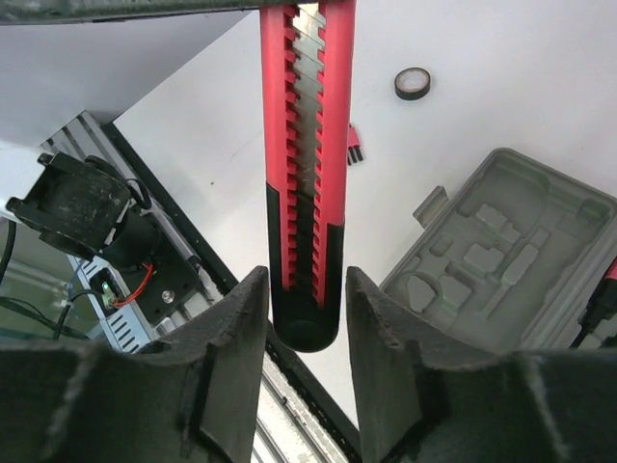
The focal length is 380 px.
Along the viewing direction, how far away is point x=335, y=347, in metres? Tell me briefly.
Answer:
Depth: 0.354 m.
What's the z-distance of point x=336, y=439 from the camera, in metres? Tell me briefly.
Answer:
The depth is 0.320 m.
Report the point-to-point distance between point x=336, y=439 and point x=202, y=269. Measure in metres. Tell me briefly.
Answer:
About 0.224 m apart.
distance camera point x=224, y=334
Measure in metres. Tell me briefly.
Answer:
Depth: 0.082 m.
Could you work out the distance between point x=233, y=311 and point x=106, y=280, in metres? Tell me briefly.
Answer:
0.423 m or so.
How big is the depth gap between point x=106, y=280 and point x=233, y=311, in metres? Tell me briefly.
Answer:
by 0.355 m
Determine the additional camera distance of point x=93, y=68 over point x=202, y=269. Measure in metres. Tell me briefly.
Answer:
0.156 m more distance.
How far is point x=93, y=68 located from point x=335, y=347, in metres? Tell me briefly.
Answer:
Around 0.563 m.
